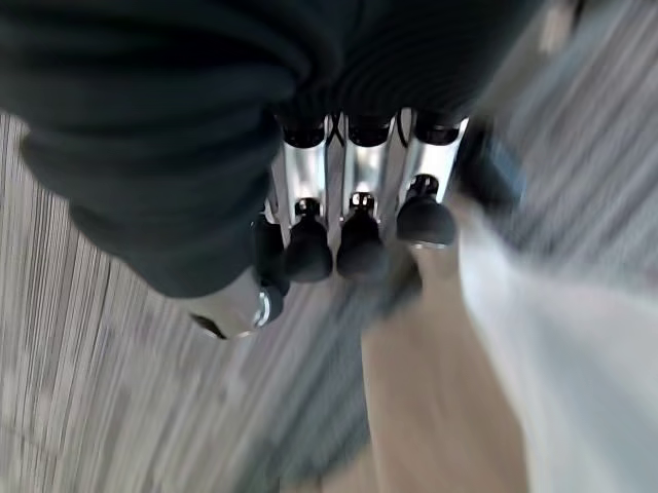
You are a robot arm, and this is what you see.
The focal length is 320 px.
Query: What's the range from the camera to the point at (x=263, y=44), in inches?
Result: It's 2.1 in away.
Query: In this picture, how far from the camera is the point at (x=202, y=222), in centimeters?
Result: I'd say 7.3 cm.
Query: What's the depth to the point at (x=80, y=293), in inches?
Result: It's about 29.2 in away.
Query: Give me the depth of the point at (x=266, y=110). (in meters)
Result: Roughly 0.066 m from the viewpoint.
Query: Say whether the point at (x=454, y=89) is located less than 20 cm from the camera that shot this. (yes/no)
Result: yes
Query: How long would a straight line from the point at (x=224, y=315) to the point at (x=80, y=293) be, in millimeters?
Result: Approximately 816 mm.
